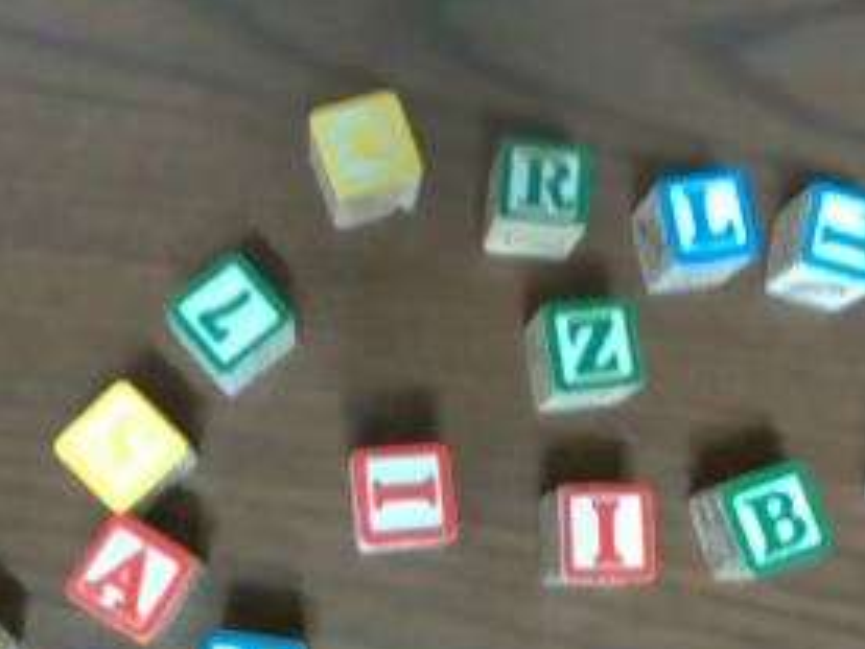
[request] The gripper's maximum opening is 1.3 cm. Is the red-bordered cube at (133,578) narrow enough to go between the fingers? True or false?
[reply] False.
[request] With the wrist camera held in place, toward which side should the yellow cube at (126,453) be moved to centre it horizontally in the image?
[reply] Right.
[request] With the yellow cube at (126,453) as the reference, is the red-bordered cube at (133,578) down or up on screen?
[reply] Down.
